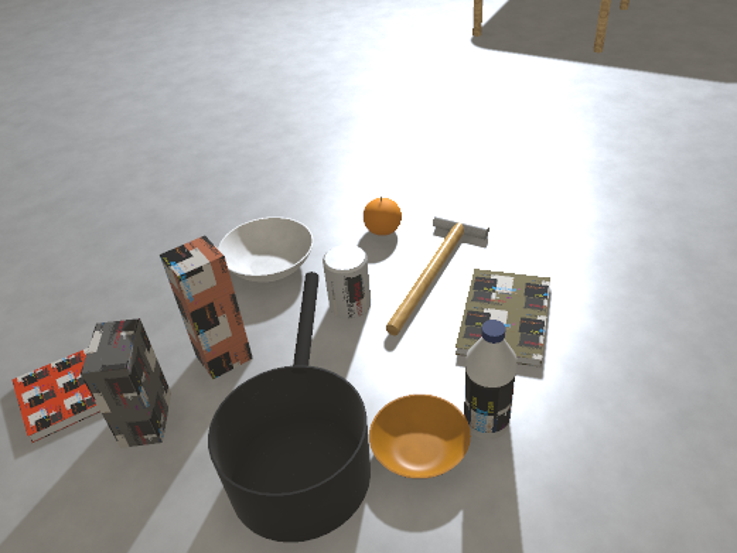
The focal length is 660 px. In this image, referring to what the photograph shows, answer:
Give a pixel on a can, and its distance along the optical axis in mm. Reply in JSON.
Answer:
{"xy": [347, 280], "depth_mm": 1078}

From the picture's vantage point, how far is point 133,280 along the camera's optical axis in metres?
1.26

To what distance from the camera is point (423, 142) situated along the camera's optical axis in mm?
1586

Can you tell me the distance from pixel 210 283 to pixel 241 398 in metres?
0.17

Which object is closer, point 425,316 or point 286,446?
point 286,446

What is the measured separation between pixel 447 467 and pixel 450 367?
19.7 cm

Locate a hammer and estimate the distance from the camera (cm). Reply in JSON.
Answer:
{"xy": [434, 266], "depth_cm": 119.3}

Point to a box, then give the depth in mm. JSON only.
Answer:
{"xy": [128, 382], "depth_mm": 882}

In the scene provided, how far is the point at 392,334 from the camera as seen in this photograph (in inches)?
43.25

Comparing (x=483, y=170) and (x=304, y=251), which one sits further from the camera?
(x=483, y=170)

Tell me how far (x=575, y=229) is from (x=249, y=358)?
26.54 inches

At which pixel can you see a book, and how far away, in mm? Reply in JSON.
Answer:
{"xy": [507, 306], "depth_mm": 1110}

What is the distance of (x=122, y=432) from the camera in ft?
3.10

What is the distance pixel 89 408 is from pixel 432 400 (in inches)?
20.25

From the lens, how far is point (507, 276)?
1.17 meters

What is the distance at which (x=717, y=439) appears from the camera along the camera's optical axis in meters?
0.90

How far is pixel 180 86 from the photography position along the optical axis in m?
1.91

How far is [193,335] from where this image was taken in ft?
3.38

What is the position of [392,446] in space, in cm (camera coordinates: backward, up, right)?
(-92.9, -24.1, 3.4)

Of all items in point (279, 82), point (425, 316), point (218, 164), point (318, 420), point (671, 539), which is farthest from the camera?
point (279, 82)

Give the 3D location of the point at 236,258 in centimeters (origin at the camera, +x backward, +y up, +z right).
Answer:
(-126.3, 3.5, -24.9)
